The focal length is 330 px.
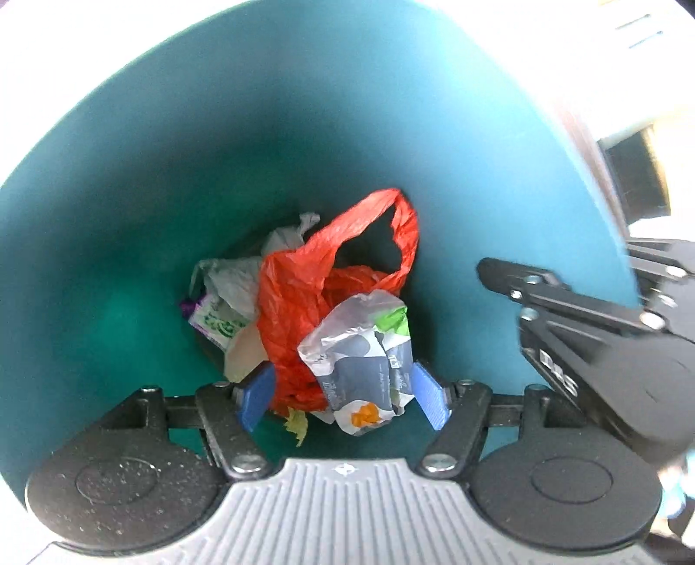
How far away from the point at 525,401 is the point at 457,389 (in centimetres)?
2.5

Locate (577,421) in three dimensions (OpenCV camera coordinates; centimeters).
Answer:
(6.8, 3.9, 7.1)

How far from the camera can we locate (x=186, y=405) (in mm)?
88

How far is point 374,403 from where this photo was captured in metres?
0.213

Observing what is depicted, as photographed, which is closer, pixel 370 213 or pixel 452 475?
pixel 452 475

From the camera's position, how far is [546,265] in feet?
0.422

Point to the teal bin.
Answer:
(173,165)

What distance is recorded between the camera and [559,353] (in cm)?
9.2

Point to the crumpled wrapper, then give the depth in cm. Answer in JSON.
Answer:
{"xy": [363, 365], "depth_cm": 20.1}

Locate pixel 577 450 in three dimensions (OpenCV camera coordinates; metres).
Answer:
(0.053, 0.037, 0.053)

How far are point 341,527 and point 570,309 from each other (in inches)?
4.21

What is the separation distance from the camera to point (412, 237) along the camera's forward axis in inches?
8.51

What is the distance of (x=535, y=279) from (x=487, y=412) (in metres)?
0.072

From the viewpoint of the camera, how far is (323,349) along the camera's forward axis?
0.198 meters

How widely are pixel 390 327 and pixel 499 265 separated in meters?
0.075

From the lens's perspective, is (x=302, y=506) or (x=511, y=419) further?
(x=511, y=419)

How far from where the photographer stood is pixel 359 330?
7.59 inches

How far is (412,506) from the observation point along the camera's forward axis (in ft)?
0.157

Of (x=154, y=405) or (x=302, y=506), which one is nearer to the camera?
(x=302, y=506)

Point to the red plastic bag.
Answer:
[300, 304]
